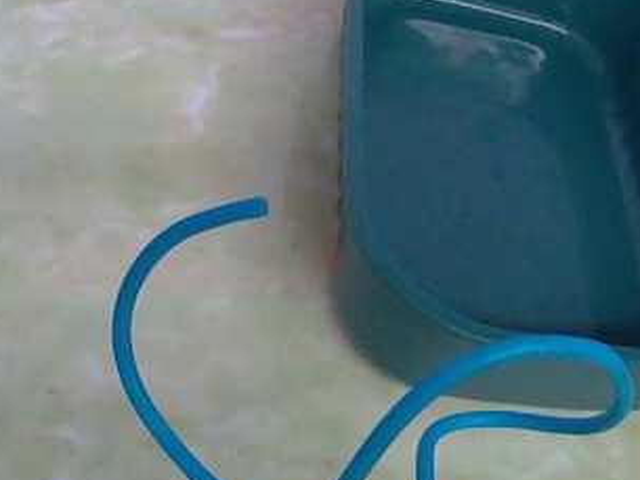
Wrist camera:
The distance between the lens and point <292, 63> is 37.2cm.
From the viewpoint of this photo, point <477, 478> is 27.7cm away.
From the viewpoint of this photo, point <36, 279> is 28.7cm away.
Point <212, 191> sits 32.3cm from the camera.
Measured from the camera, point <278, 388> is 28.2cm away.
Between point <278, 388> and point <592, 445>, the distance is 11.7cm.
The camera sees point <59, 432> at a depth of 25.9cm.
